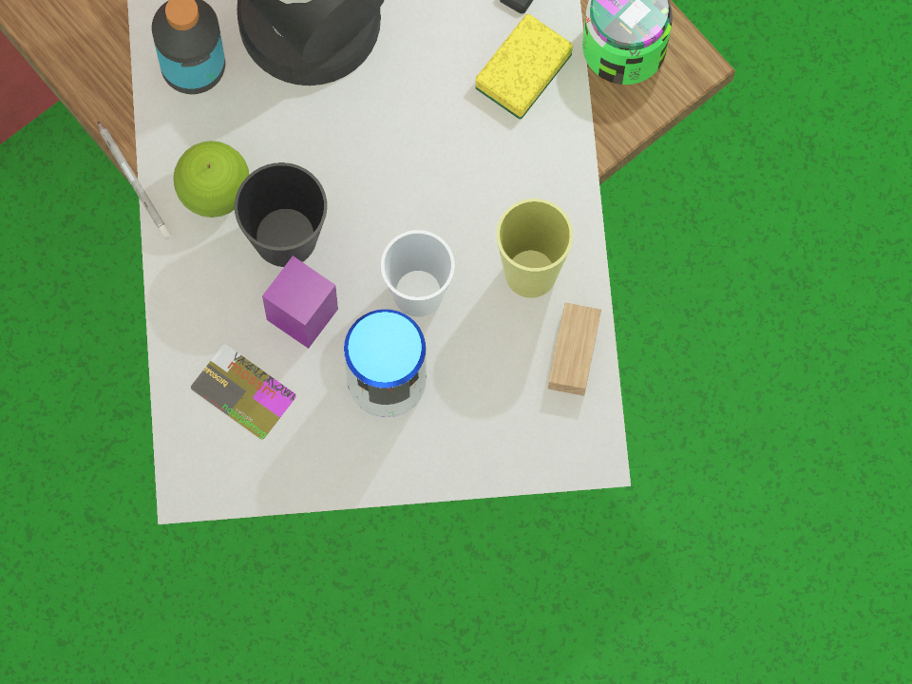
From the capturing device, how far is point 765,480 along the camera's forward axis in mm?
3749

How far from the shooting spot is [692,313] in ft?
12.50

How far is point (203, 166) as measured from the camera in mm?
2794

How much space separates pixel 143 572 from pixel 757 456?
779 mm

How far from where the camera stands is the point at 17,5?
2911 millimetres

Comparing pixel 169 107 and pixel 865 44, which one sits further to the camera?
pixel 865 44

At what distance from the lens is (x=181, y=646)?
3.69 metres

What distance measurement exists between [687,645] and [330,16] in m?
1.22

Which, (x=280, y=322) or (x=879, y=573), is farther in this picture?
(x=879, y=573)

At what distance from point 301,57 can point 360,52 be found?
9.0 centimetres

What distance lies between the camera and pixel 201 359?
9.220 ft

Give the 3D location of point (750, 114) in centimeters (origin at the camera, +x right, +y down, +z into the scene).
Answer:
(38.3, -29.5, 388.7)

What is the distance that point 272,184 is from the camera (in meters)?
2.80

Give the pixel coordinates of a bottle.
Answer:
(188, 46)

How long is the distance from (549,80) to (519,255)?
0.18 meters

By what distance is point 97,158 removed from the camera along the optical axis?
3864 millimetres

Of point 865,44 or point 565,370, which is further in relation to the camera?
point 865,44

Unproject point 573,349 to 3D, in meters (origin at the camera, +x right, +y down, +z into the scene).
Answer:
(0.109, 0.007, 2.790)

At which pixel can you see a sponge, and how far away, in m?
(523, 66), 2.867 m
